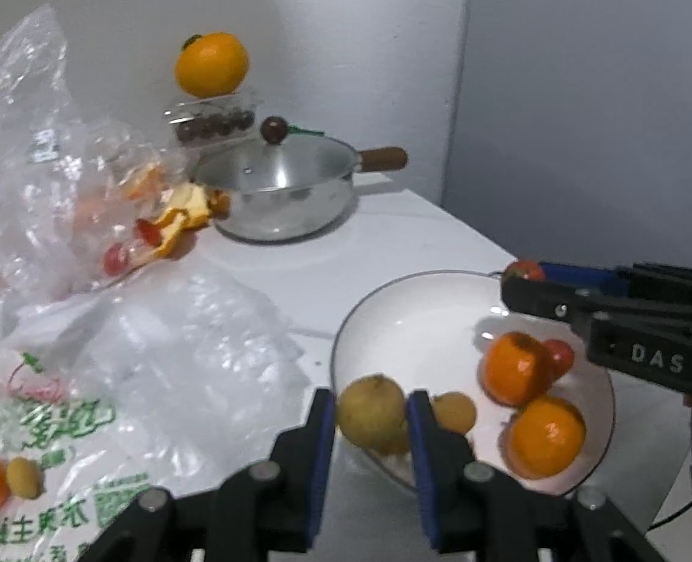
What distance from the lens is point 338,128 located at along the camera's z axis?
0.67 m

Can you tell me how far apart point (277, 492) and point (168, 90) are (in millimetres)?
583

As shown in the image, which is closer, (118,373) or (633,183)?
(118,373)

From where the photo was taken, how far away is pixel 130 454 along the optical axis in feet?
0.58

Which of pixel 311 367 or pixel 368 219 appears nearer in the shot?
pixel 311 367

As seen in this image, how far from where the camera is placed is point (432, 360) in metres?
0.23

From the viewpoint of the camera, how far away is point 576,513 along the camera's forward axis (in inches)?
2.10

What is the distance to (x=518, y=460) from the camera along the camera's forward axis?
0.15m

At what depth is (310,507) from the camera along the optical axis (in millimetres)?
70

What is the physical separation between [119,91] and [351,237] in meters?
0.43

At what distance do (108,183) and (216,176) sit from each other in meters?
0.11

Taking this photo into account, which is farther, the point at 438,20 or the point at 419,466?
the point at 438,20

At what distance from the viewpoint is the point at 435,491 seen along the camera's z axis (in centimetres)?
7.1

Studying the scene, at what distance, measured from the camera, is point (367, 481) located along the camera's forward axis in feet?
0.57

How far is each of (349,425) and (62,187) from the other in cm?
30.6

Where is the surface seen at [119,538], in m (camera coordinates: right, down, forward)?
(-0.046, 0.049, 0.050)

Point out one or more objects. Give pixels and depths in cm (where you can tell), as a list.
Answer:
- white plate [420,306]: 26.0 cm
- big orange [211,65]: 37.7 cm
- crumpled clear bag [8,173]
- small yellow-brown fruit [372,412]: 11.3 cm
- small tomato [561,356]: 20.4 cm
- small yellow fruit [455,412]: 17.9 cm

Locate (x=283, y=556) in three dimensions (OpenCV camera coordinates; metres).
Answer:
(-0.032, 0.129, 0.139)
